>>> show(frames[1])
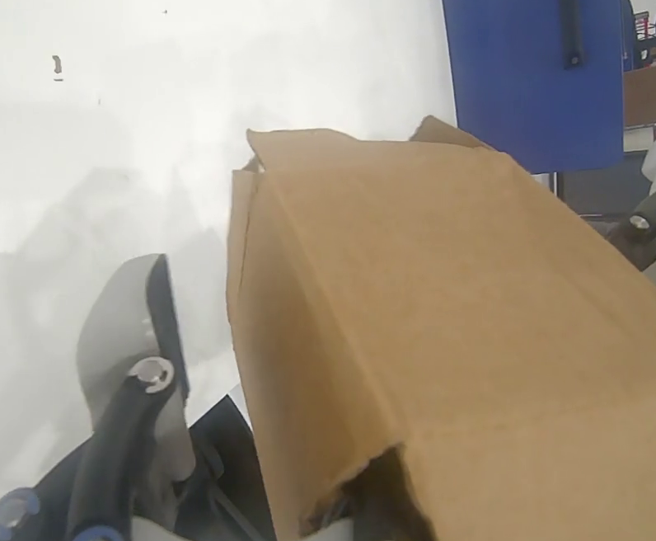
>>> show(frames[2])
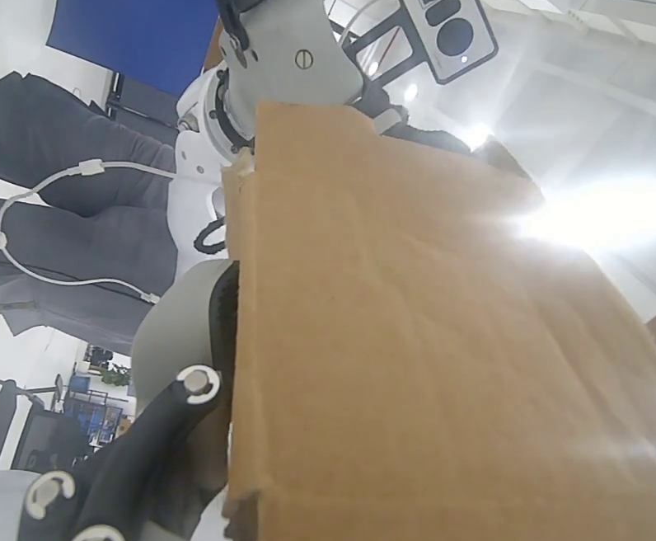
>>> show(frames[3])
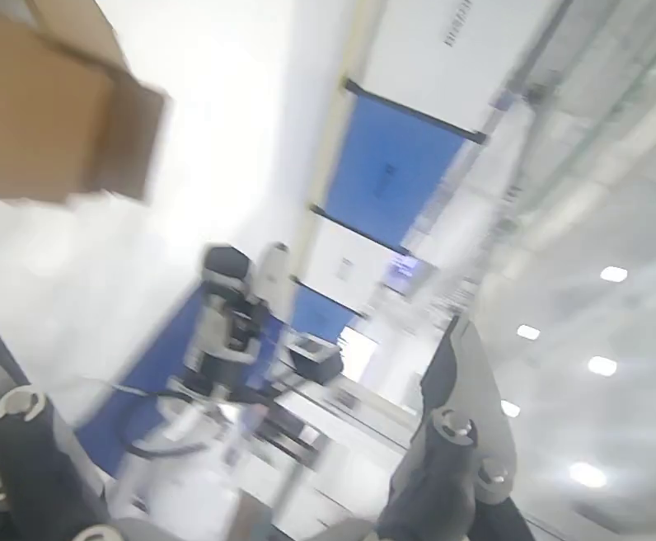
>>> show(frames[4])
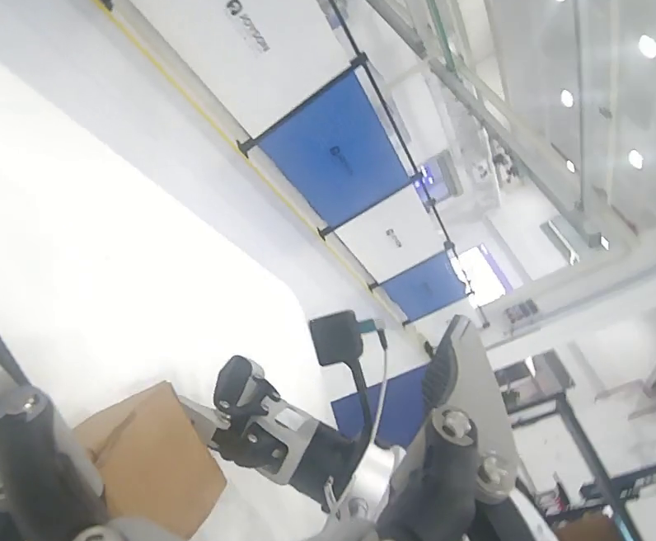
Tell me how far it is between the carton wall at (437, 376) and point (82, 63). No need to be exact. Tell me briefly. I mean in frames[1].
About 8 inches apart.

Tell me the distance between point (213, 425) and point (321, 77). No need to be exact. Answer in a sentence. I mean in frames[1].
They're about 11 inches apart.

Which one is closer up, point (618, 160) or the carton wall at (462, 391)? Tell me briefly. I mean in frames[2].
Closer: the carton wall at (462, 391)

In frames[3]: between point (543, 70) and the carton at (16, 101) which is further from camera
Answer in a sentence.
It would be point (543, 70).

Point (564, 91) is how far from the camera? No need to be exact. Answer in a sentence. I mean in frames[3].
Its depth is about 218 inches.

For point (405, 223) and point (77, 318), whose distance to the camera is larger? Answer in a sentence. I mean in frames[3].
Point (405, 223) is the farther one.

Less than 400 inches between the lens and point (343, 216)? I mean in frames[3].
yes

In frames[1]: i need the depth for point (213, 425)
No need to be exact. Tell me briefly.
Roughly 10 inches.

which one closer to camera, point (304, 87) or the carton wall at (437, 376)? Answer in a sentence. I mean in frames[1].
That would be the carton wall at (437, 376).

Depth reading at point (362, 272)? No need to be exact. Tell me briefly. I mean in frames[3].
190 inches.

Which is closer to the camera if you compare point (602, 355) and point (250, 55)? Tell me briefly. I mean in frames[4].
Point (250, 55), by the look of it.

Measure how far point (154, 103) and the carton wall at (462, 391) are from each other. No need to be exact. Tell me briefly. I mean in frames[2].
Around 163 inches, point to point.

